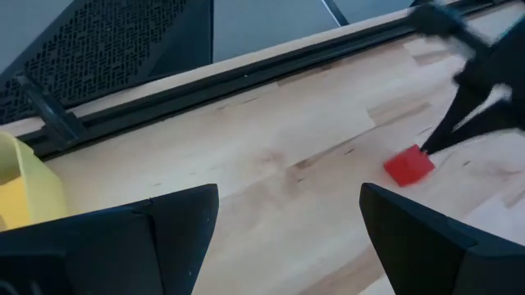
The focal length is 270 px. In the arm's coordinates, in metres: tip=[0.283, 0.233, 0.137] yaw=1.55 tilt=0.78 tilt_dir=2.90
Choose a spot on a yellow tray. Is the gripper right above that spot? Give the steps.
Yellow tray: pixel (31, 192)
Spot straight below the gripper: (242, 233)
Gap right in the image ≈ -0.144 m
Gap up in the image ≈ 0.016 m
Image right, in the arm's axes = (cos(yaw), sin(yaw)) = (cos(1.55), sin(1.55)) = (0.021, 1.000)
Image up, in the arm's axes = (-sin(yaw), cos(yaw)) = (-1.000, 0.021)
Move = gap right × image right + gap up × image up = -0.144 × (0.021, 1.000) + 0.016 × (-1.000, 0.021) = (-0.019, -0.144) m
Target = tip + move = (0.283, 0.233) + (-0.019, -0.144) = (0.264, 0.089) m
Distance to move = √((-0.019)² + (-0.144)²) = 0.145 m
Lined up (within 0.02 m)? 0.145 ≥ 0.02, so no
